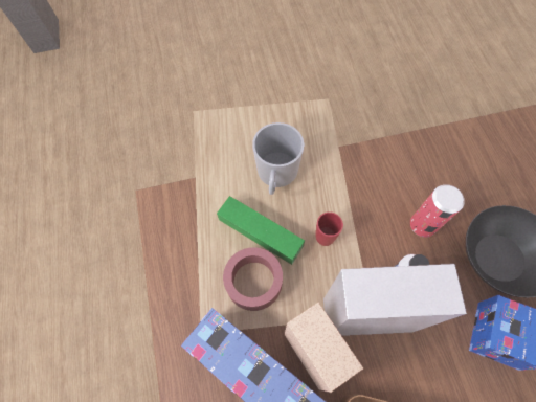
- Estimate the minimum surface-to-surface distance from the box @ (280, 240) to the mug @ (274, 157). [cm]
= 4.4
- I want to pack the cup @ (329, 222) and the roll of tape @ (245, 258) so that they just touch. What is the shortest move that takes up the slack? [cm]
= 9.0
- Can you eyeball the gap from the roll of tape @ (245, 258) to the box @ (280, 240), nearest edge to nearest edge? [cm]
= 1.3
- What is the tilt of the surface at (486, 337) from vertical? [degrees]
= 1
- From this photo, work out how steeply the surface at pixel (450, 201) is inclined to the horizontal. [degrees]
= 0
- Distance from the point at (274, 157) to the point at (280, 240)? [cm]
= 20.1
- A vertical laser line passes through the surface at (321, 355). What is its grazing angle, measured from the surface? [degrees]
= 90
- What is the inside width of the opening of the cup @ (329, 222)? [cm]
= 4.3
